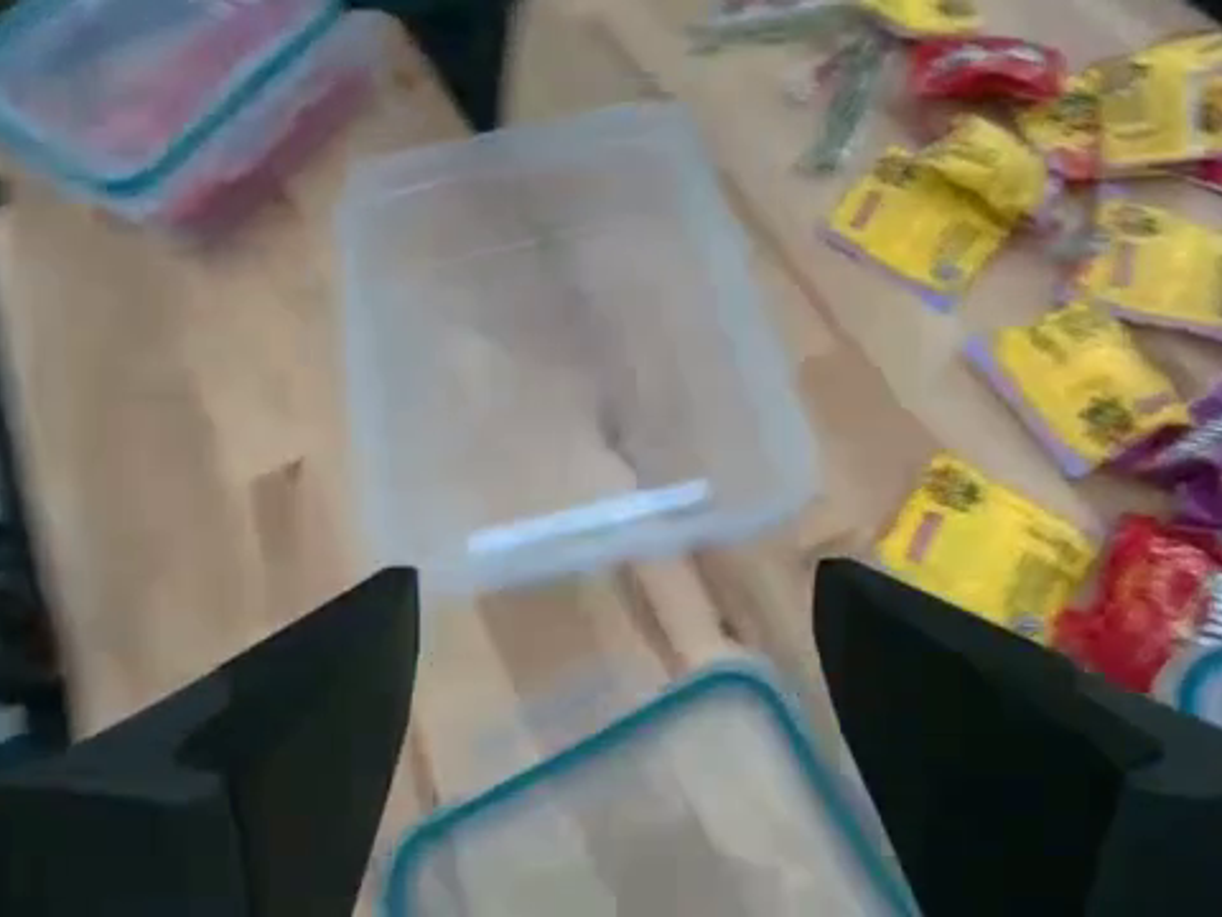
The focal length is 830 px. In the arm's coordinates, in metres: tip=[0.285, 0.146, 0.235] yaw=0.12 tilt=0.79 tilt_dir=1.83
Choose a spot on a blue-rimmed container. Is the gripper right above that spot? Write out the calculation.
Blue-rimmed container: at (630, 790)
Spot straight below the gripper: (669, 756)
Gap right in the picture ~ -0.017 m
Gap up in the picture ~ -0.013 m
Picture right, in the arm's axes = (cos(yaw), sin(yaw)) = (cos(0.12), sin(0.12)) = (0.993, 0.120)
Picture up, in the arm's axes = (-sin(yaw), cos(yaw)) = (-0.120, 0.993)
Move = gap right * picture right + gap up * picture up = -0.017 * (0.993, 0.120) + (-0.013) * (-0.120, 0.993) = (-0.015, -0.015) m
New position = tip + move = (0.285, 0.146) + (-0.015, -0.015) = (0.270, 0.131) m
Length of the move = sqrt((-0.015)**2 + (-0.015)**2) = 0.021 m
Lined up (within 0.02 m)? 0.021 >= 0.02, so no
